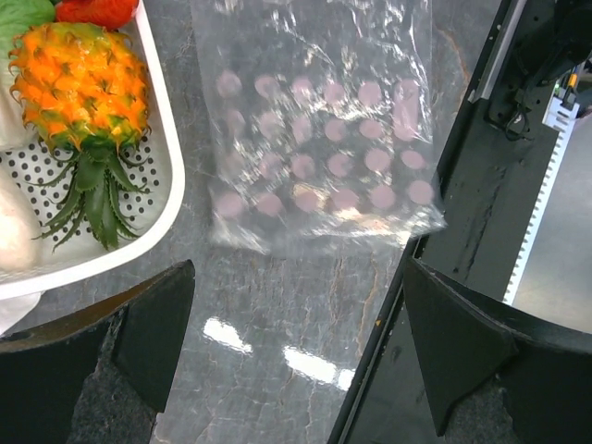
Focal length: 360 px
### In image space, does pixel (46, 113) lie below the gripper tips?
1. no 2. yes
1. no

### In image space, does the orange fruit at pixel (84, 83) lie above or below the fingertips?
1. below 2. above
2. above

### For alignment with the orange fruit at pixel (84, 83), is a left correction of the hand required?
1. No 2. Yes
2. Yes

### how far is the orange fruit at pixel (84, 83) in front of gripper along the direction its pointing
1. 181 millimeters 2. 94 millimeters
1. 181 millimeters

